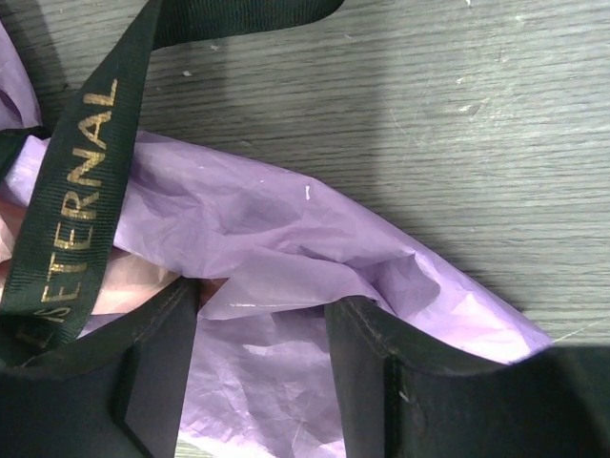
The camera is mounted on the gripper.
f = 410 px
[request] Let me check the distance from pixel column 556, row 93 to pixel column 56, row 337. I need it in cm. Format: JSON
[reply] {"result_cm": 15.4}
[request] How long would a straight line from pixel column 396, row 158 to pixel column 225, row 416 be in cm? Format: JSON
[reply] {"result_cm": 11.2}
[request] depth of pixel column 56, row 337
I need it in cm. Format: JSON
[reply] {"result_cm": 10.9}
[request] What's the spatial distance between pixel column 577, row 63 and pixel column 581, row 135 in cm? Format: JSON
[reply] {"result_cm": 2.1}
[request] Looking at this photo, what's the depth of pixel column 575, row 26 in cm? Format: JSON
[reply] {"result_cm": 11.0}
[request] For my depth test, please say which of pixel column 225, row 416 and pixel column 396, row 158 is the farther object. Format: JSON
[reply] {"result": "pixel column 225, row 416"}
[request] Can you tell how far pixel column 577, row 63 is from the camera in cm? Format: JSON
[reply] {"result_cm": 11.4}
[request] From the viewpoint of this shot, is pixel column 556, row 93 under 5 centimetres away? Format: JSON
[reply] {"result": false}
